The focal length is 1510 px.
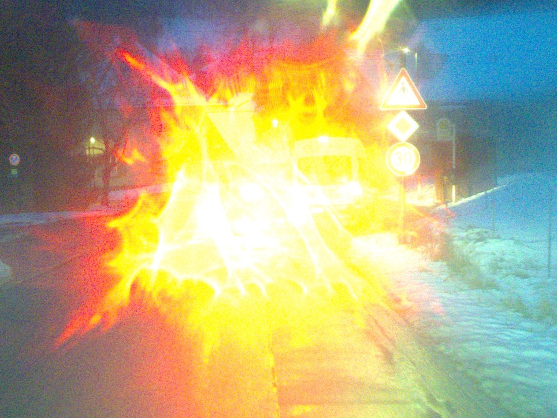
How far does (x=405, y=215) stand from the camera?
26944 millimetres

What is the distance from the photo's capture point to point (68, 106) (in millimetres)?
73269

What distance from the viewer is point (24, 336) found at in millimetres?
15467

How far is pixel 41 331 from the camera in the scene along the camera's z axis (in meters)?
15.6

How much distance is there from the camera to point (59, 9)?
5655 cm

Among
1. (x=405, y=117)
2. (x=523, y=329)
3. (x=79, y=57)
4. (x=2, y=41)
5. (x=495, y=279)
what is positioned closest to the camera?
(x=523, y=329)

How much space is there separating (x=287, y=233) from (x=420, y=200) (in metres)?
5.64

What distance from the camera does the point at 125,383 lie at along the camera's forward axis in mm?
11233

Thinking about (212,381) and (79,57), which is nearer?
(212,381)

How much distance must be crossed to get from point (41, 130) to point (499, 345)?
50.0 metres

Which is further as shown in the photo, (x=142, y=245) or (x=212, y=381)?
(x=142, y=245)

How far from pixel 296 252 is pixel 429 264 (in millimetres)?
2535

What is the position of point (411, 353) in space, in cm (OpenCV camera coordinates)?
(237, 255, 2694)

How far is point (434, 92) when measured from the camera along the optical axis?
88.0ft

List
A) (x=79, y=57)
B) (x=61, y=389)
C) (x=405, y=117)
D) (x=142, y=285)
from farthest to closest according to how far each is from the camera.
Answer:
(x=79, y=57), (x=405, y=117), (x=142, y=285), (x=61, y=389)

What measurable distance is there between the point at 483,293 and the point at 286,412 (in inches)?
358

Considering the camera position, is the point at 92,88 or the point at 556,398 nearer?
the point at 556,398

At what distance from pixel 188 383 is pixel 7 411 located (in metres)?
1.71

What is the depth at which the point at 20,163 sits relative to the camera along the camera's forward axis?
59282mm

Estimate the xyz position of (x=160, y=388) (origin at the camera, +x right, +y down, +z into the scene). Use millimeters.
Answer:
(-861, 1297, 11015)

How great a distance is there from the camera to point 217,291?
21.8m

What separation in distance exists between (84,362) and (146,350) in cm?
72

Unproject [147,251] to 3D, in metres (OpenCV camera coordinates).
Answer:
(-1.89, 0.62, 21.71)
